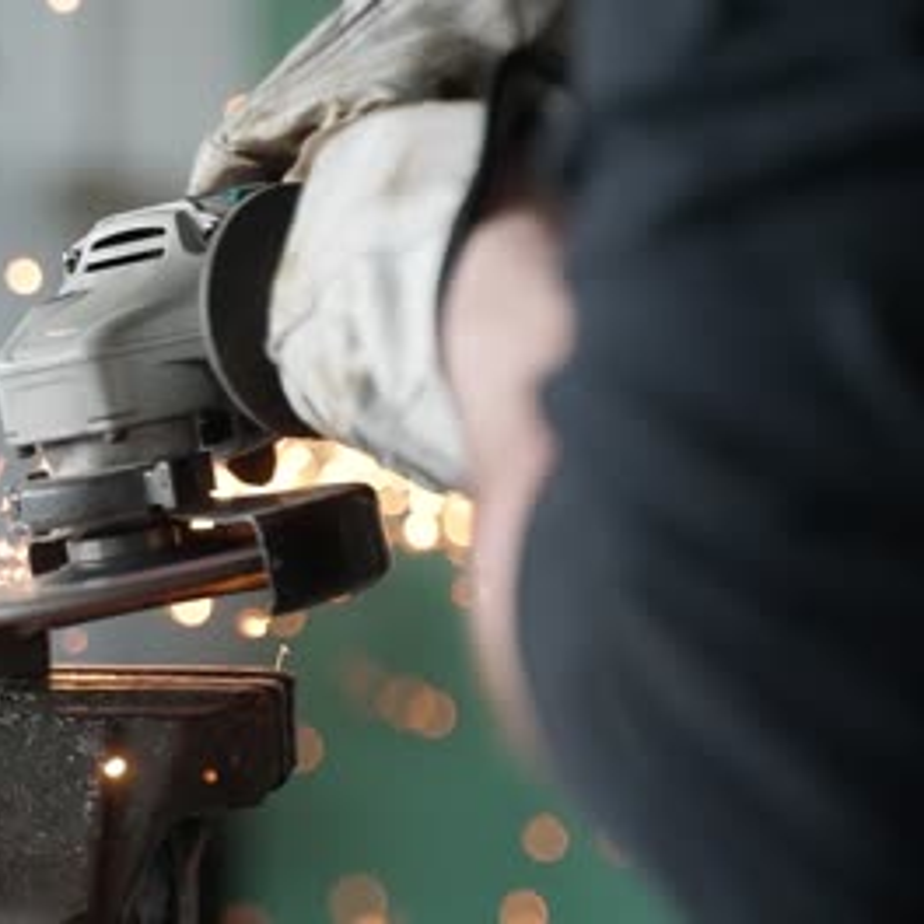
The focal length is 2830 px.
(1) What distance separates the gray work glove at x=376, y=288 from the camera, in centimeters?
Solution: Roughly 58cm.
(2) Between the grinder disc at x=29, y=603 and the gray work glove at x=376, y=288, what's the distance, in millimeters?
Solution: Straight line: 173mm.
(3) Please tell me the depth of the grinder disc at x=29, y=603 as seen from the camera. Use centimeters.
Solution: I'd say 71cm.
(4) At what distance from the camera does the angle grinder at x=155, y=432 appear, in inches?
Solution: Maybe 28in.
